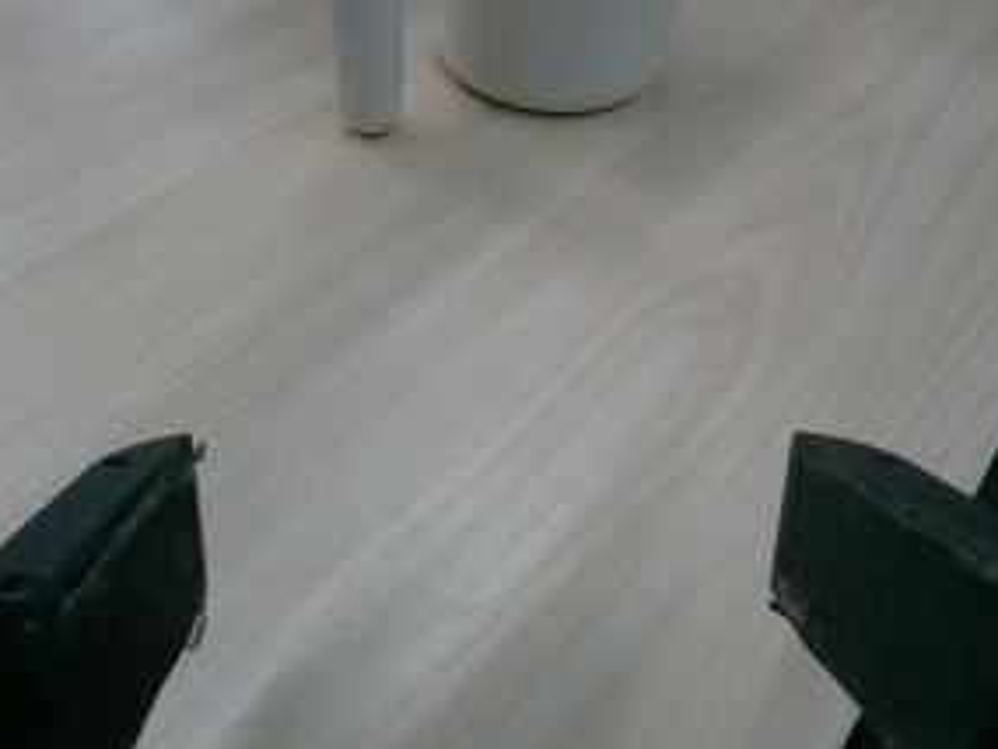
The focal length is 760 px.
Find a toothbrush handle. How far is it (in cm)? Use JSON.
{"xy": [376, 78], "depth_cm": 19.5}
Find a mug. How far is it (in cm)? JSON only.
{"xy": [562, 57], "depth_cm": 20.1}
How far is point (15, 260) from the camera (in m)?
0.181
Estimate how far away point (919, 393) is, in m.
0.162
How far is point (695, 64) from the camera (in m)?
0.237
